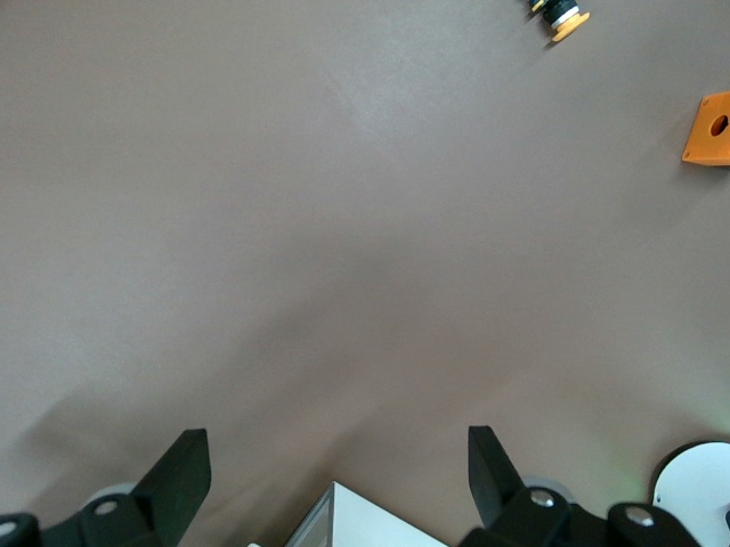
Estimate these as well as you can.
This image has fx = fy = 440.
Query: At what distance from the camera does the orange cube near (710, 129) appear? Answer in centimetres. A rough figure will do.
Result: 48 centimetres
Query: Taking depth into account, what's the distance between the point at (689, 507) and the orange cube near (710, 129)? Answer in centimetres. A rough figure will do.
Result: 46 centimetres
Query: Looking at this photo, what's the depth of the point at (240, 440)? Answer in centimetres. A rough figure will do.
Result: 58 centimetres
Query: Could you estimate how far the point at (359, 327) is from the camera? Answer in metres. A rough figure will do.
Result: 0.55 metres
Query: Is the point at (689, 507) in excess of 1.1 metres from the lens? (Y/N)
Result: N
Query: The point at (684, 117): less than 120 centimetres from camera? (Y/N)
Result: Y
